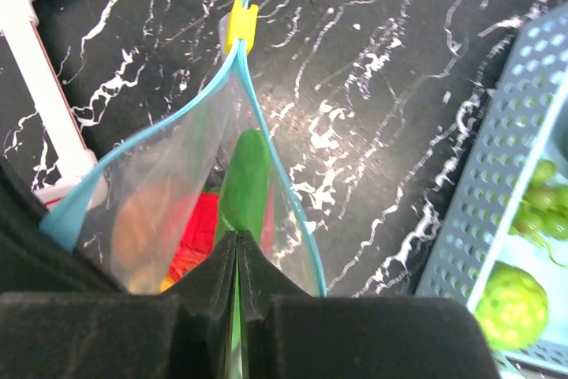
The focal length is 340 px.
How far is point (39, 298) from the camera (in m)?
0.034
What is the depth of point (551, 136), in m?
0.298
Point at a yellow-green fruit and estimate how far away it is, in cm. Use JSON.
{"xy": [511, 304], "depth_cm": 25.6}
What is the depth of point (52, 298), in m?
0.034
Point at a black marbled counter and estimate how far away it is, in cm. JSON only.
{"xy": [378, 79], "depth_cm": 30.4}
